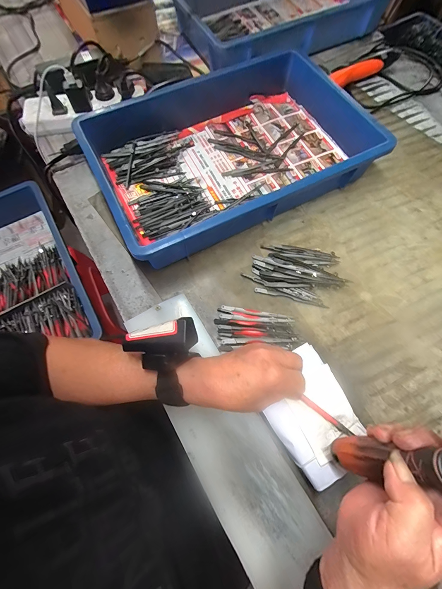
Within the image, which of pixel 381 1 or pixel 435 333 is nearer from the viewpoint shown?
pixel 435 333

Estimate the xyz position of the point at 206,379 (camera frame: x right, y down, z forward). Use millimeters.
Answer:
(-14, 84, 260)

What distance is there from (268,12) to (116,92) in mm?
466

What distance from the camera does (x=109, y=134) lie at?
447mm

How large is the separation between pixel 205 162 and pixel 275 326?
319 mm

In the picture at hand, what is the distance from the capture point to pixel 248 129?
1.646 feet

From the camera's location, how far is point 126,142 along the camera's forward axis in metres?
0.465

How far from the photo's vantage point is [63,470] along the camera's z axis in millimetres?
188

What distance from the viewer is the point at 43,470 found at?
17.9 cm

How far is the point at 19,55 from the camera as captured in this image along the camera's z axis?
547 millimetres

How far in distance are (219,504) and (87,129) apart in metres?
0.560

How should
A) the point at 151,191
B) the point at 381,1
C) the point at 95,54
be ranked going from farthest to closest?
the point at 381,1 → the point at 95,54 → the point at 151,191

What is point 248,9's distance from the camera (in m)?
0.648

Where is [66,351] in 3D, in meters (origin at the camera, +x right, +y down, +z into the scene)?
(-0.160, 0.059, 0.274)

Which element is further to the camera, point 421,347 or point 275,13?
point 275,13

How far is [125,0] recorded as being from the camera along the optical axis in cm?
51.0

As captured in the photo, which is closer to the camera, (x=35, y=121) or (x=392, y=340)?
(x=392, y=340)

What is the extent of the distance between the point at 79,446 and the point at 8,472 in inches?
2.16

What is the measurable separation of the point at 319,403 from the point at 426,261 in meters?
0.300

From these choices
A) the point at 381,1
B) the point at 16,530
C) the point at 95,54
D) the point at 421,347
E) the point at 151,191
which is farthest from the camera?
the point at 381,1

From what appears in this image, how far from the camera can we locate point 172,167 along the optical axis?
46.5cm

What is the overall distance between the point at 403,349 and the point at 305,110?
0.477 meters

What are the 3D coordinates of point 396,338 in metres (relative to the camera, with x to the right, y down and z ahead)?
(0.244, 0.061, 0.369)
